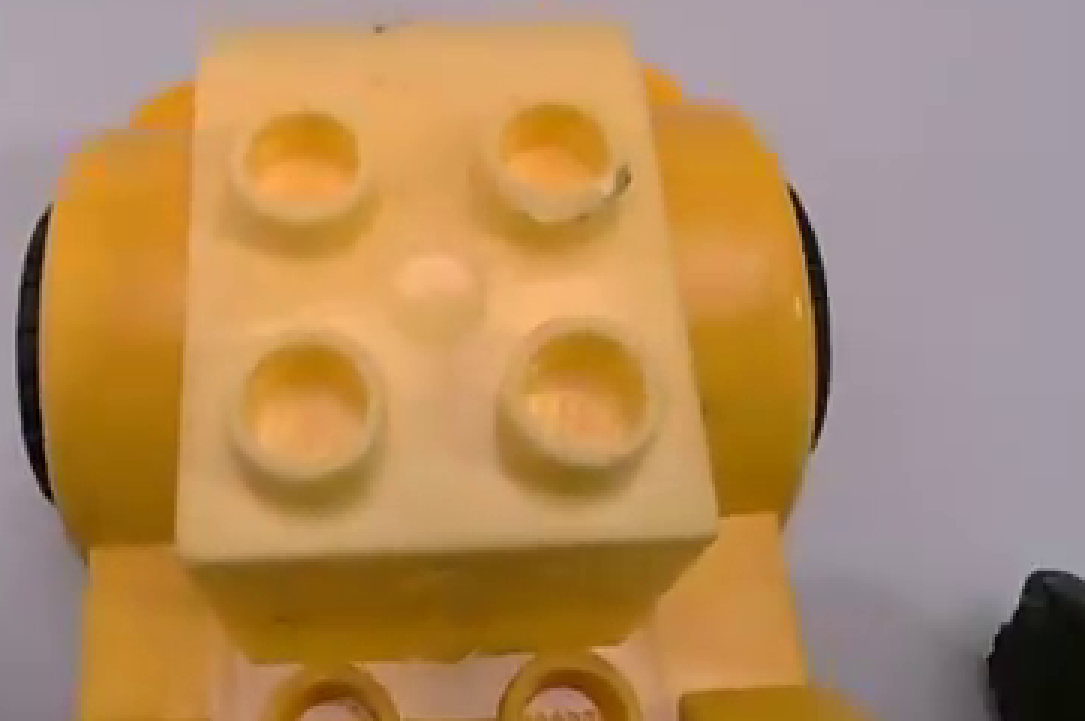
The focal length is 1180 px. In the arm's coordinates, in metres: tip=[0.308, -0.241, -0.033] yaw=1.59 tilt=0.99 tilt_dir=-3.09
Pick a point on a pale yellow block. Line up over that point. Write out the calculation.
Pale yellow block: at (440, 289)
Where the gripper would land: (425, 638)
Error right in the image ~ 0.002 m
Error up in the image ~ 0.015 m
Image right, in the arm's axes = (cos(yaw), sin(yaw)) = (cos(1.59), sin(1.59)) = (-0.019, 1.000)
Image up, in the arm's axes = (-sin(yaw), cos(yaw)) = (-1.000, -0.019)
Move = error right * image right + error up * image up = 0.002 * (-0.019, 1.000) + 0.015 * (-1.000, -0.019) = (-0.015, 0.002) m
Target = tip + move = (0.308, -0.241) + (-0.015, 0.002) = (0.293, -0.239) m
Distance to move = sqrt((-0.015)**2 + 0.002**2) = 0.015 m
Already lined up (within 0.02 m)? 0.015 < 0.02, so yes
